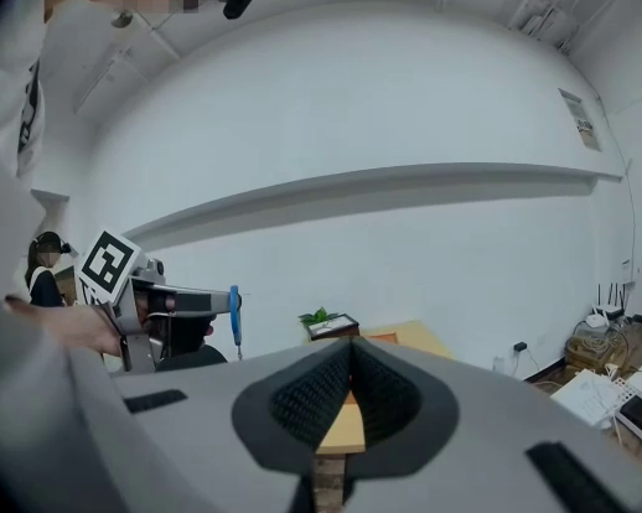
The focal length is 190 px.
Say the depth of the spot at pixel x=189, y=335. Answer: 22.2 cm
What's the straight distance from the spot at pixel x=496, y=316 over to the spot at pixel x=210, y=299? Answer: 133.3 cm
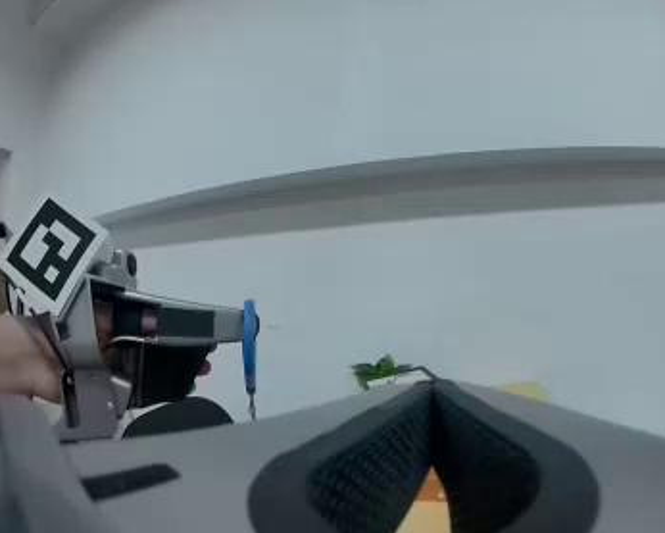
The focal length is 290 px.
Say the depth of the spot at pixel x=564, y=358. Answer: 76.2 cm
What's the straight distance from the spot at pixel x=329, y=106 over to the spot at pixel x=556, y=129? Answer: 74.0 cm
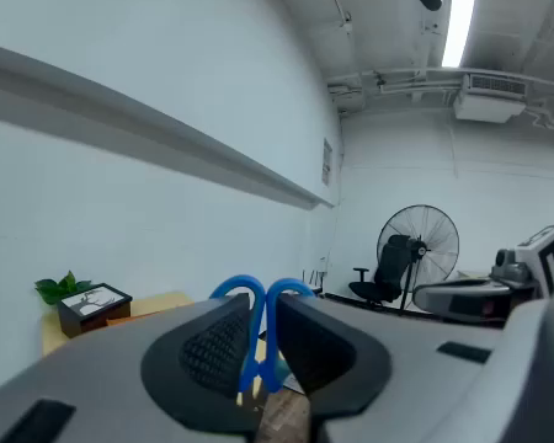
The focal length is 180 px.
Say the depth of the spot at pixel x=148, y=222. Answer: 70.1 cm
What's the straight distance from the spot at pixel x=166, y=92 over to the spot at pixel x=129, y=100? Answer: 14.2 cm
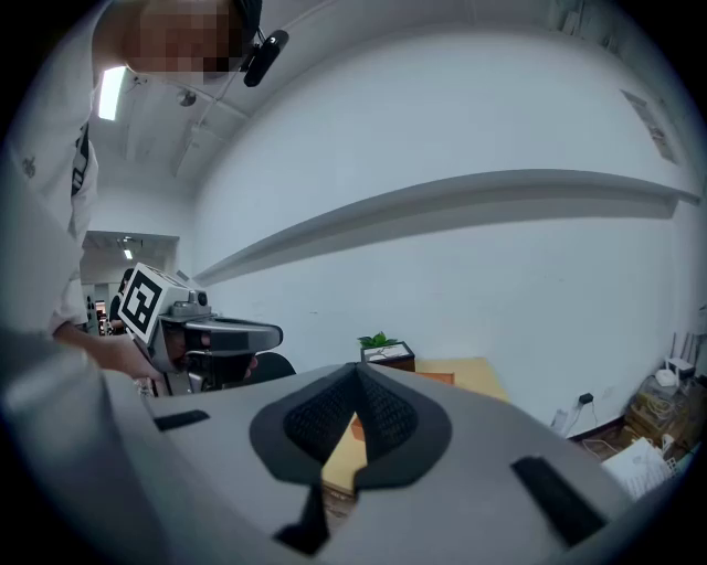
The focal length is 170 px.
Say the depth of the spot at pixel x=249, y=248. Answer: 113.3 cm
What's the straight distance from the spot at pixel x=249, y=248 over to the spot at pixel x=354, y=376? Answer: 135.4 cm
